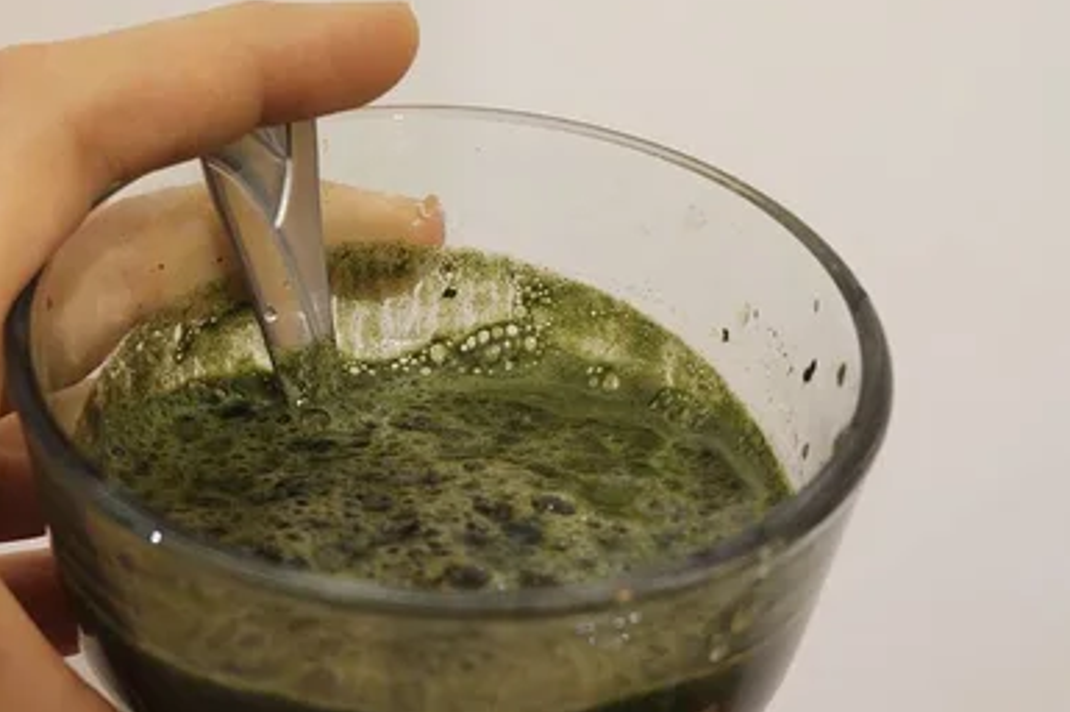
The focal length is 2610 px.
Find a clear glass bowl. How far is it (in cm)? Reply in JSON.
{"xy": [468, 657], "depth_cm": 25.7}
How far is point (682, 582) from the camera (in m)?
0.254
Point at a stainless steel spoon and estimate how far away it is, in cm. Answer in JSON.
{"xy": [279, 235], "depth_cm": 32.9}
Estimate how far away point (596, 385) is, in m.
0.339
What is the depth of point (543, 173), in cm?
34.2
